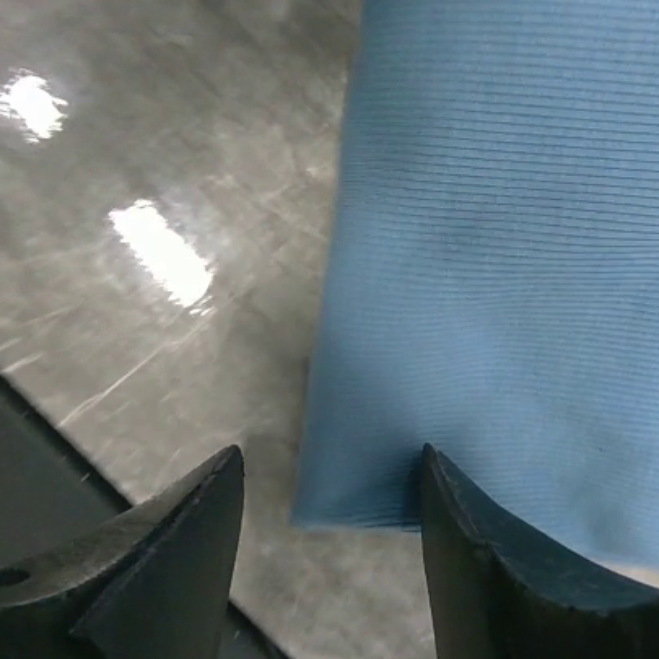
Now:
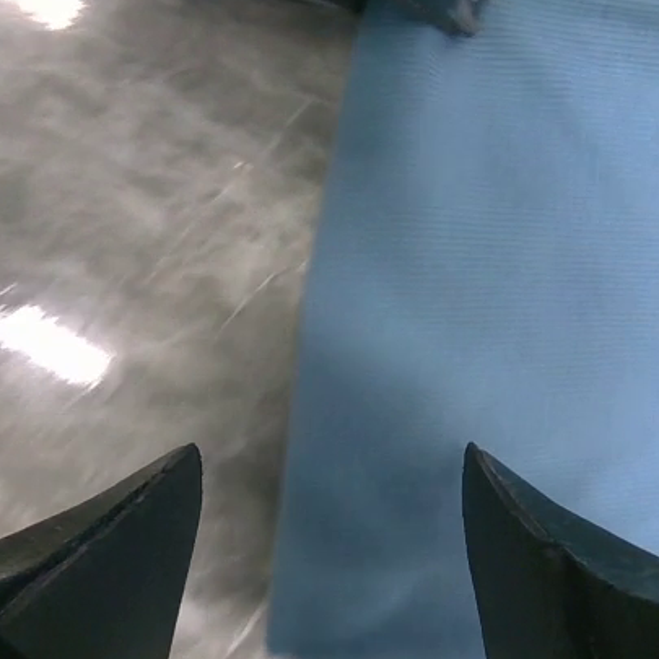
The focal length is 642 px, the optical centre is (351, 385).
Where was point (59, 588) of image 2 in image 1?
on the gripper
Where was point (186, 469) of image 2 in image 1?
on the gripper
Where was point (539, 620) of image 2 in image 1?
on the gripper
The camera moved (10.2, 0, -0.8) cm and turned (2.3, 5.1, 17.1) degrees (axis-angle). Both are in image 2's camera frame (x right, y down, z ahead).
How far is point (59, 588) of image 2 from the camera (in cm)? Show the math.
In image 1: it moves with the camera, so can't triangulate
Estimated depth ≈ 8.0 cm
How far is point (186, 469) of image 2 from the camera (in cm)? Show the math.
In image 1: it moves with the camera, so can't triangulate
Estimated depth ≈ 13.8 cm
